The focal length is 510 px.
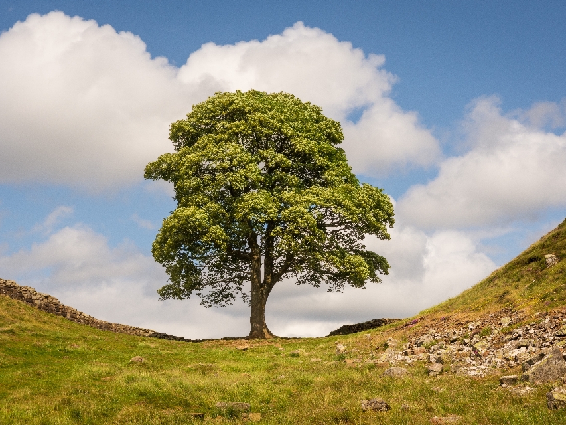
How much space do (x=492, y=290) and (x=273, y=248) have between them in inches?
592

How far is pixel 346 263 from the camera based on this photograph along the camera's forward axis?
34839mm

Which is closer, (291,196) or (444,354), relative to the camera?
(444,354)

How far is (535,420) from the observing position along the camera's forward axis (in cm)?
1245

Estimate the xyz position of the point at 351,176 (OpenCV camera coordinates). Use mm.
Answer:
(5284, -2753, 39350)

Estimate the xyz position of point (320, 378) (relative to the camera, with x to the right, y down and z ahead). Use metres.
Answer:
(1.47, 6.55, 20.10)

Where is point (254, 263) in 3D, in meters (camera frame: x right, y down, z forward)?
(-2.13, 3.78, 37.82)

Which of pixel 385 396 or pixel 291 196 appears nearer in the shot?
pixel 385 396

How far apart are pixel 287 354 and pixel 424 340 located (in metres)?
7.62

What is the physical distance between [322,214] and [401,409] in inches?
853

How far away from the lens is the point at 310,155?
3765 cm

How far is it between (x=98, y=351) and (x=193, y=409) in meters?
11.8

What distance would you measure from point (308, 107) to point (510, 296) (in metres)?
20.6

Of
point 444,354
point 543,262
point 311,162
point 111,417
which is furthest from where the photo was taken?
point 311,162

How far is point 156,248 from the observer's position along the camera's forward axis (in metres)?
35.9

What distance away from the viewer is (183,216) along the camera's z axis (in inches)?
1284

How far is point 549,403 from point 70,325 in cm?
2805

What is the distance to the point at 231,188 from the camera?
3636 centimetres

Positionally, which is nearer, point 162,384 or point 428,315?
point 162,384

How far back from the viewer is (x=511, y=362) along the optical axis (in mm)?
18324

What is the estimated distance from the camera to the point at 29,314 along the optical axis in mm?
30933

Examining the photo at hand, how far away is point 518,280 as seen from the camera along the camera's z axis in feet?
105

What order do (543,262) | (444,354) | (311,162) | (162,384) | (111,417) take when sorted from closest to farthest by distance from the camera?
(111,417)
(162,384)
(444,354)
(543,262)
(311,162)
